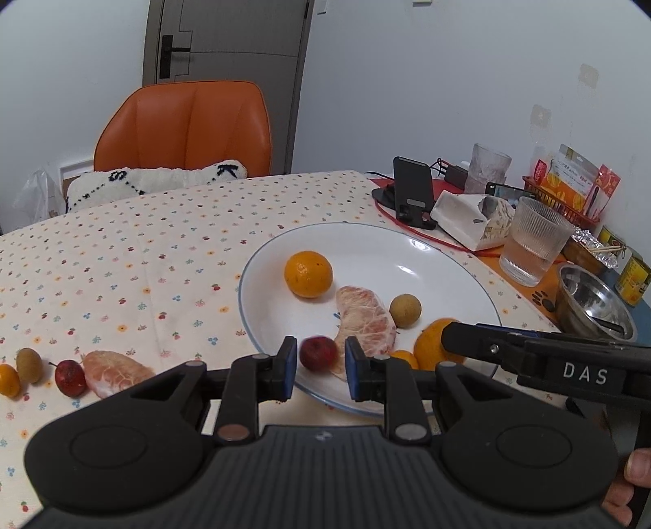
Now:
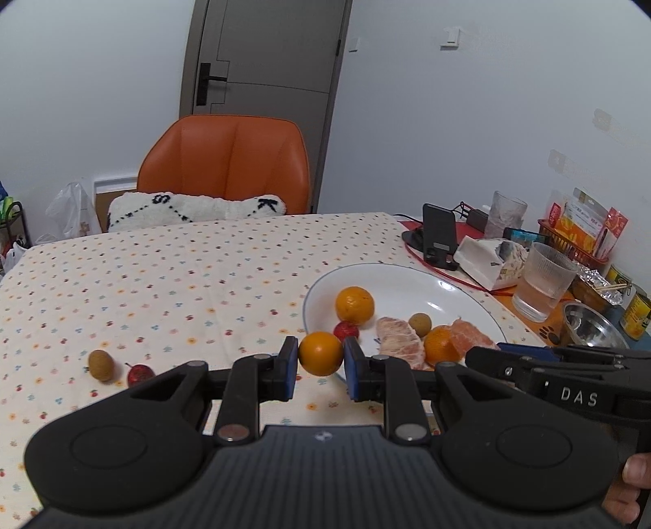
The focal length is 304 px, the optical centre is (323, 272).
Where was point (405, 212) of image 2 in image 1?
[376, 170]
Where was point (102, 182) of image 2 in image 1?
[69, 167]
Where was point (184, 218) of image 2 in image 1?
[141, 193]
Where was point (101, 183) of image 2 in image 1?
[68, 168]
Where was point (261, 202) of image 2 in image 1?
[220, 168]
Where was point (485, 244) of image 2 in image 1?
[466, 199]
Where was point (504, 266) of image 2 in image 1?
[489, 224]
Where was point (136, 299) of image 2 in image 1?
[72, 285]
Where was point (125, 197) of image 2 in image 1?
[82, 178]
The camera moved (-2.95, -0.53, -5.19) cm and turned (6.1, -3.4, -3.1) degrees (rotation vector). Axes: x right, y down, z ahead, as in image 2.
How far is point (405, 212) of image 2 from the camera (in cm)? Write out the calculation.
Match in image 1: (376, 170)
Lens distortion: small
With the camera's turn undone = (376, 170) rotated by (-6.1, 3.4, 3.1) degrees = (398, 207)
Disparity in x = 398 - 405 = -7 px, too small to triangulate
Estimated depth ~ 124.7 cm
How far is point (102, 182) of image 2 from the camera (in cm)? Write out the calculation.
Match in image 1: (69, 167)
Lens distortion: too large to triangulate
Estimated depth ~ 125.7 cm
